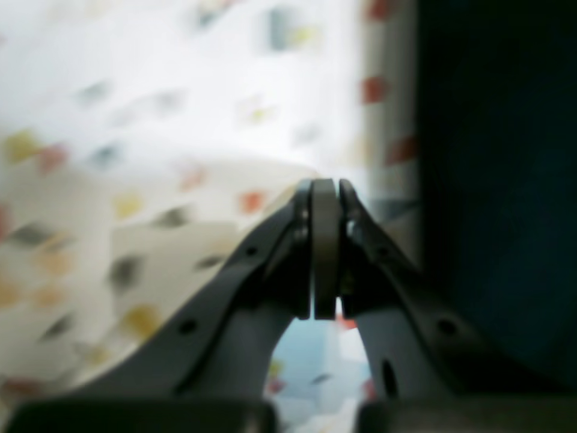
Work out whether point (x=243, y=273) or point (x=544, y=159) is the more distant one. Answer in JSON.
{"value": "point (x=544, y=159)"}
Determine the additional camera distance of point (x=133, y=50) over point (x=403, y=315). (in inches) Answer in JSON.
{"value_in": 1.6}
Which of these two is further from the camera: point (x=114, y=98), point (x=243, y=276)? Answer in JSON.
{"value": "point (x=114, y=98)"}
